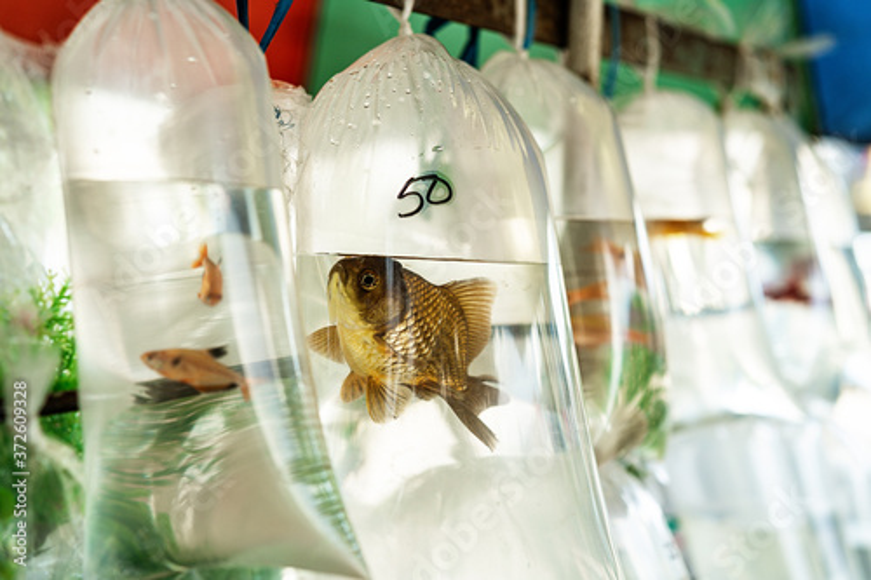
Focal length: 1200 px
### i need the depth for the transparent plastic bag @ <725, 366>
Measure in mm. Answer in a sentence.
From where the picture was taken, the transparent plastic bag @ <725, 366> is about 1054 mm away.

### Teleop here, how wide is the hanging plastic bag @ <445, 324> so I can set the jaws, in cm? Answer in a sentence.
The hanging plastic bag @ <445, 324> is roughly 14.4 cm across.

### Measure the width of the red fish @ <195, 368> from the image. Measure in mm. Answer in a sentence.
The estimated width of the red fish @ <195, 368> is 18 mm.

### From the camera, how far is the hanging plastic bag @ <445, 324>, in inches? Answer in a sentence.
The hanging plastic bag @ <445, 324> sits 26.4 in from the camera.

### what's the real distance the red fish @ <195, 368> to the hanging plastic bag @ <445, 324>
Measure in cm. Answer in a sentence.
Between the red fish @ <195, 368> and the hanging plastic bag @ <445, 324>, the distance is 14.6 cm.

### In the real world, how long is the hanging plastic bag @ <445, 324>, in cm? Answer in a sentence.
In real life, the hanging plastic bag @ <445, 324> is about 32.4 cm long.

